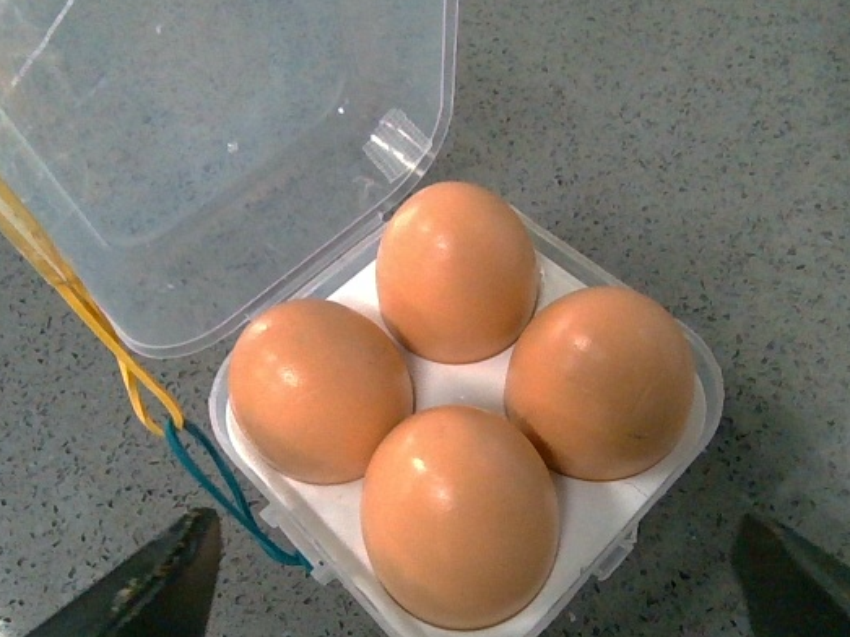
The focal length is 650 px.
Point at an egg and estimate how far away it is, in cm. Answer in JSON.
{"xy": [319, 381], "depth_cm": 13.7}
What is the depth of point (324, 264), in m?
0.18
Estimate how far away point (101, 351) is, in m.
0.21
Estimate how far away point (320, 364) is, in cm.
13.8
